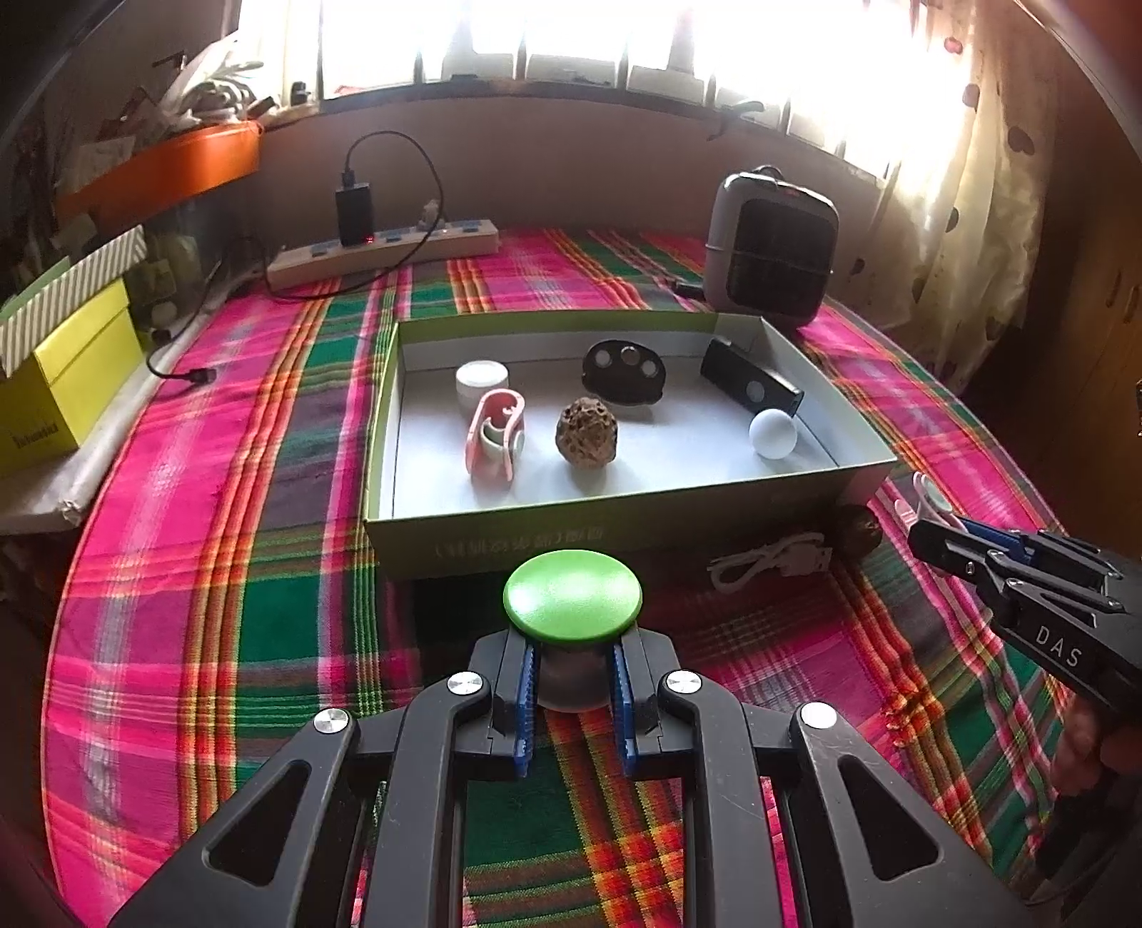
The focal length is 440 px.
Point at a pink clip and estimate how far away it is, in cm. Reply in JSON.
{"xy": [497, 423], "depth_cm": 20.5}
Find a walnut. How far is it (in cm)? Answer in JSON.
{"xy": [589, 430], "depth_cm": 18.6}
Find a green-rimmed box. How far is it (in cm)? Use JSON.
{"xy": [422, 530], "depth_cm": 13.4}
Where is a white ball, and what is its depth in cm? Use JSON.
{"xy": [771, 430], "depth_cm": 21.0}
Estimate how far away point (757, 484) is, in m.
0.16
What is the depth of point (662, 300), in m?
0.36
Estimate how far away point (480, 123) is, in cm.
42.0
